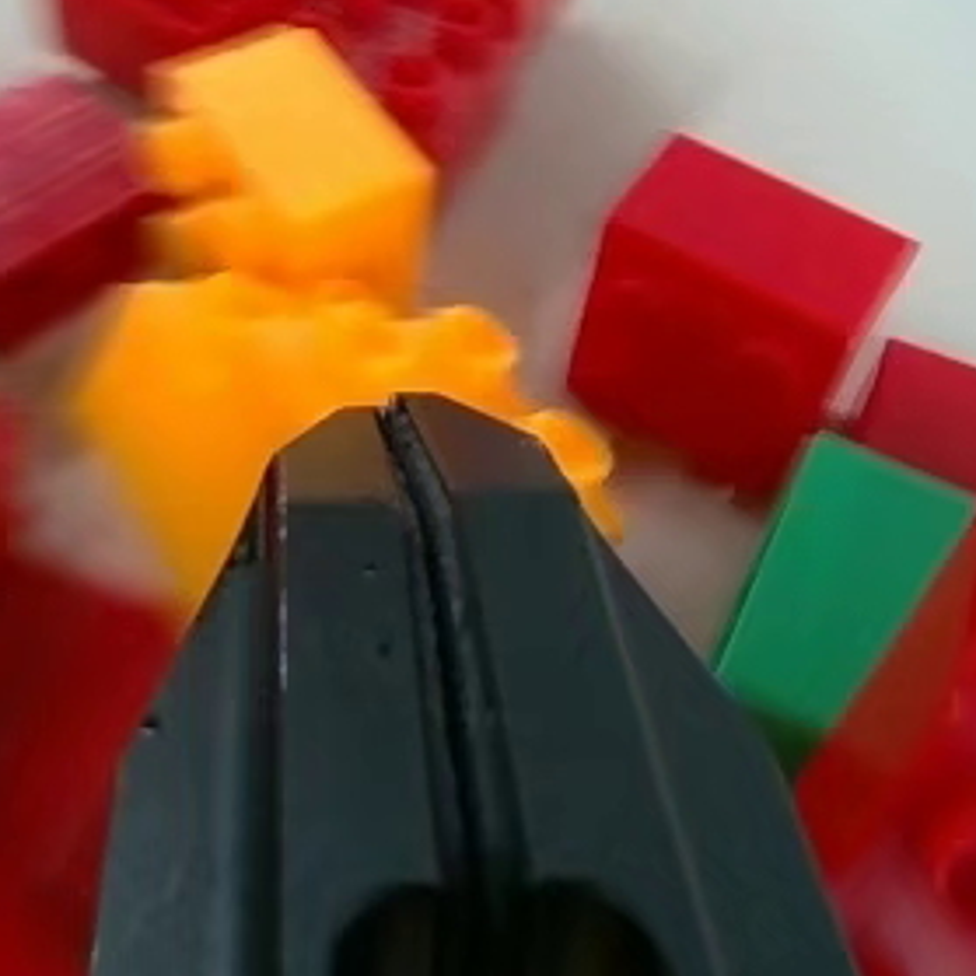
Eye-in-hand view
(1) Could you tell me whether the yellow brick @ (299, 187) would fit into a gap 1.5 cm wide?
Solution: no
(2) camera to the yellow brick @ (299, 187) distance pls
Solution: The yellow brick @ (299, 187) sits 14.9 cm from the camera.
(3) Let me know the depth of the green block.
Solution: The scene depth at the green block is 12.9 cm.
